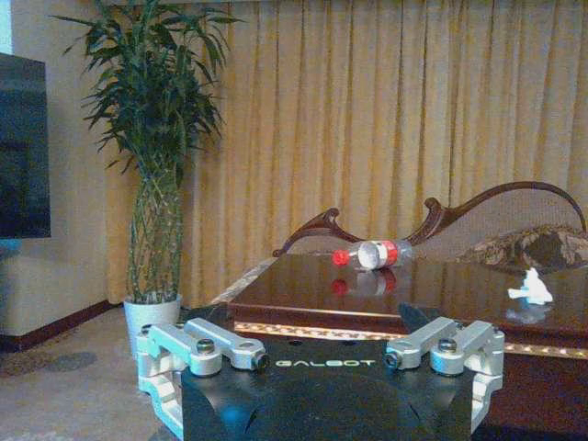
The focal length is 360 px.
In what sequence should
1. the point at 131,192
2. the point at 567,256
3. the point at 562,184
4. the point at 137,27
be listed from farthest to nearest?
the point at 131,192
the point at 562,184
the point at 137,27
the point at 567,256

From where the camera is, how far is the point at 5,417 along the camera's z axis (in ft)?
5.061

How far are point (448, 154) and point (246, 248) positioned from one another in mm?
1601

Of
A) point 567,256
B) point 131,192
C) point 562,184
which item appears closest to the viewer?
point 567,256

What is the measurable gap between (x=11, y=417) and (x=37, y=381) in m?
0.300

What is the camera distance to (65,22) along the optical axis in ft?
7.572

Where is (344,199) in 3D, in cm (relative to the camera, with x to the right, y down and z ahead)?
(35.2, -18.3, 261.3)

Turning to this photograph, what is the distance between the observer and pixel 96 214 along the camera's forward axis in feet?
8.997

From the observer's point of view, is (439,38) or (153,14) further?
(439,38)

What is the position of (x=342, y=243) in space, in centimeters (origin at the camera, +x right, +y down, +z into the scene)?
(26.3, 10.1, 206.8)

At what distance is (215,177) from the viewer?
2715 mm

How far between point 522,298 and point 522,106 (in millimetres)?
2378

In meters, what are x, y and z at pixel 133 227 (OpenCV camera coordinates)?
(-0.920, 0.012, 2.040)

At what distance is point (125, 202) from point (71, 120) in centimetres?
67.5

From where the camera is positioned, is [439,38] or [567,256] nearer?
[567,256]

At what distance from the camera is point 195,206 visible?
107.45 inches

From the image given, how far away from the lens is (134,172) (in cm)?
271.1

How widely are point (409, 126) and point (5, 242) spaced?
2.641 metres

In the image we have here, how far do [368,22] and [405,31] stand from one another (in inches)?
10.31

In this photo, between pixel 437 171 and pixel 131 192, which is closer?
pixel 437 171

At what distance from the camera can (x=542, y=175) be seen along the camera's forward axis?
245.0 cm

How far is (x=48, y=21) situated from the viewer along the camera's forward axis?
2.234 meters

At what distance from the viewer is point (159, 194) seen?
204.3 cm
